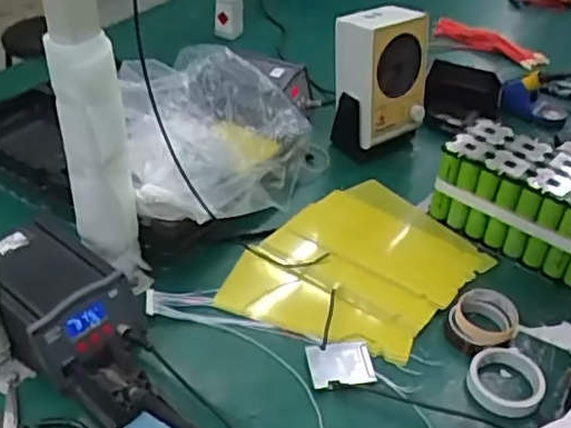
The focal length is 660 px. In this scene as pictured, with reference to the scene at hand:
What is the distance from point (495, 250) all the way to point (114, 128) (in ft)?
1.987

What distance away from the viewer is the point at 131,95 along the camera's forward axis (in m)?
1.010

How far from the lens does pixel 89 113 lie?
2.480 ft

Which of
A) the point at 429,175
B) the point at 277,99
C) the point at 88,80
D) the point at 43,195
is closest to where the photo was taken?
the point at 88,80

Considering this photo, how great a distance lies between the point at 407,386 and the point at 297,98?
2.148 feet

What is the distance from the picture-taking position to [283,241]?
3.360 ft

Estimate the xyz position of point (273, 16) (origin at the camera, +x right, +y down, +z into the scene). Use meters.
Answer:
(-0.032, -0.541, 1.804)

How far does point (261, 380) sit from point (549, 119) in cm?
92.6

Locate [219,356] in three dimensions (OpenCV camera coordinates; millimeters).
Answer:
(-83, 181, 835)

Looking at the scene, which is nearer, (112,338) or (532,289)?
(112,338)

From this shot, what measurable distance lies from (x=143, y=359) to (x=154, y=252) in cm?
18.4

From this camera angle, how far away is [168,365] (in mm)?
810

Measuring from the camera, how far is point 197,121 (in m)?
1.034

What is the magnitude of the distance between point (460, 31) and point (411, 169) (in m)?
0.594

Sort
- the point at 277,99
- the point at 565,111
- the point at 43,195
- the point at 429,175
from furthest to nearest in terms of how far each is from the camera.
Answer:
the point at 565,111, the point at 429,175, the point at 43,195, the point at 277,99

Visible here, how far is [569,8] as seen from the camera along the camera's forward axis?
186.7 centimetres

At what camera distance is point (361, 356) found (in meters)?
0.829

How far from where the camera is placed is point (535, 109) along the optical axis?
55.07 inches

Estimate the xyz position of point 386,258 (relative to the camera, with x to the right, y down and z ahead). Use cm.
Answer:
(15.6, 6.9, 100.3)

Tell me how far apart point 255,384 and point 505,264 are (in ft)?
1.450

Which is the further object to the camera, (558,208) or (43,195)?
(43,195)

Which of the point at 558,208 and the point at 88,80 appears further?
the point at 558,208

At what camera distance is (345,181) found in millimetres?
1185
